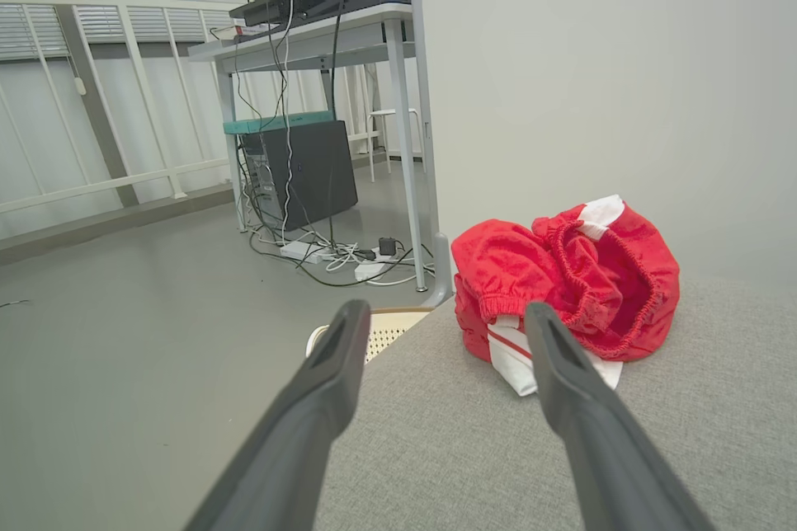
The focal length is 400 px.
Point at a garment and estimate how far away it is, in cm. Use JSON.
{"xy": [590, 262], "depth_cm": 29.6}
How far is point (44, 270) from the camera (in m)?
1.932
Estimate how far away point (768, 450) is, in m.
0.235
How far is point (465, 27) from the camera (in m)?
0.791
